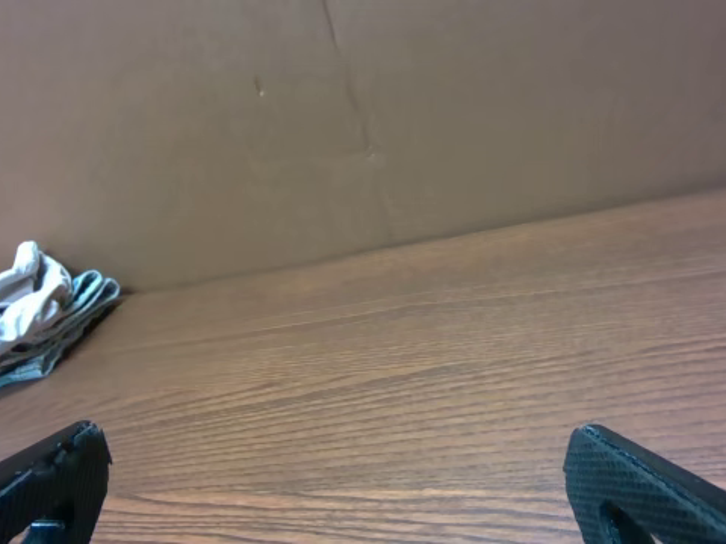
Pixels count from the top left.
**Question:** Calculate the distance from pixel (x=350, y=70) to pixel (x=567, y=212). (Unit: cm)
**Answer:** Measured in 3D, the distance from pixel (x=350, y=70) to pixel (x=567, y=212) is 30.6cm.

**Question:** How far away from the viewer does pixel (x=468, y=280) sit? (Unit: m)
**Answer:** The camera sees pixel (x=468, y=280) at a depth of 0.524m.

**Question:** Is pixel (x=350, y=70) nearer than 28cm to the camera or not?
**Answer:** No

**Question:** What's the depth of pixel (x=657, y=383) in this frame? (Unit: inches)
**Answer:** The range from the camera to pixel (x=657, y=383) is 13.3in.

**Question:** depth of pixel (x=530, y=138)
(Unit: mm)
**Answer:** The z-distance from the camera to pixel (x=530, y=138) is 558mm.

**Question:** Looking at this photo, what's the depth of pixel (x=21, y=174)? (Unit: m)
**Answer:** Relative to the camera, pixel (x=21, y=174) sits at a depth of 0.666m.

